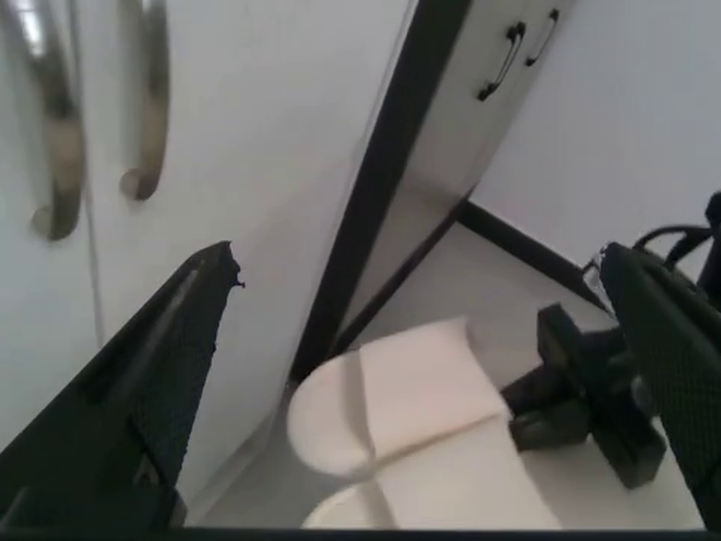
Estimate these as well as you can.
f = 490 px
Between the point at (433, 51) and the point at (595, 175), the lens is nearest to the point at (433, 51).
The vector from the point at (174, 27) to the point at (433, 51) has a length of 0.318 metres.
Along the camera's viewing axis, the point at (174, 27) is 0.192 metres out.
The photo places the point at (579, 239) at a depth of 1.197 metres.
